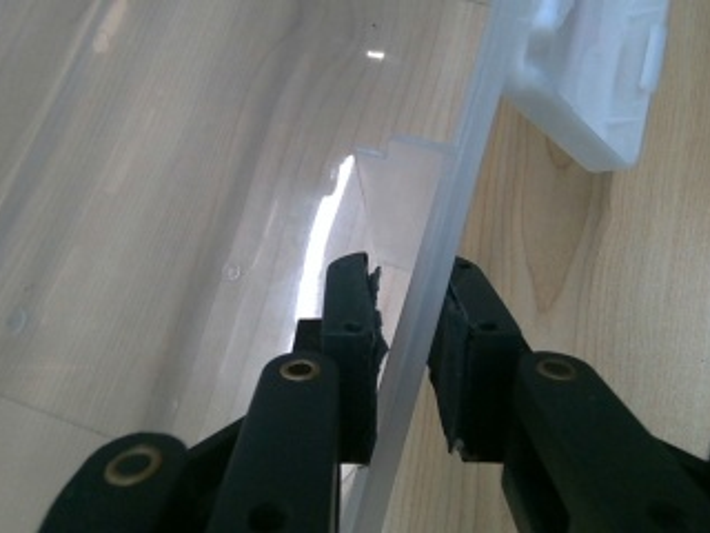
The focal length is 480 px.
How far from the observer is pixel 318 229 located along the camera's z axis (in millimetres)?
189

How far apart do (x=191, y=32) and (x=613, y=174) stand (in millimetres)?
189

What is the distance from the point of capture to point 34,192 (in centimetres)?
20.3

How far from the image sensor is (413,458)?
167mm

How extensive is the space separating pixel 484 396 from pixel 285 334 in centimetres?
11.3

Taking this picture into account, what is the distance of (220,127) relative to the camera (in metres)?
0.20

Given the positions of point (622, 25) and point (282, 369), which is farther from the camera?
point (622, 25)

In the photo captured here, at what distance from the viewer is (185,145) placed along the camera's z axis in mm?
202

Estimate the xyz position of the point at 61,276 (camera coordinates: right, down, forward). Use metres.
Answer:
(-0.120, 0.004, 0.194)

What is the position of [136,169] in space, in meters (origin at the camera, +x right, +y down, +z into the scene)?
(-0.092, -0.041, 0.202)

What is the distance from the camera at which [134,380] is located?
0.595 feet

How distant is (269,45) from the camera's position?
21.0 centimetres

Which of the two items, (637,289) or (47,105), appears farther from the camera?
(47,105)

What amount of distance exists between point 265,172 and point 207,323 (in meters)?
0.07

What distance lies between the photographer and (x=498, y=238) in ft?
0.60

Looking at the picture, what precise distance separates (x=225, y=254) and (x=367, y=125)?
0.08 metres

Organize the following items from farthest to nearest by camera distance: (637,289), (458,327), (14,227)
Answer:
(14,227)
(637,289)
(458,327)
